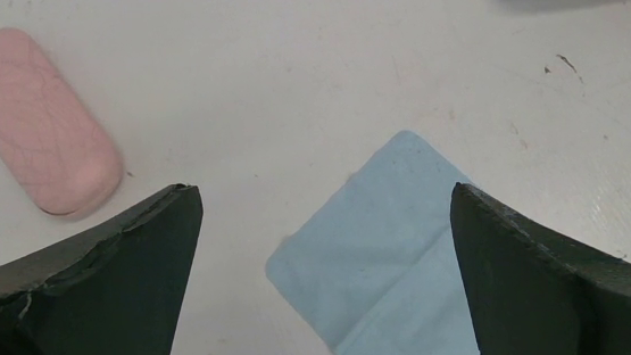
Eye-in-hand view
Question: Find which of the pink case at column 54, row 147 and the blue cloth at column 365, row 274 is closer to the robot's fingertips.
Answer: blue cloth

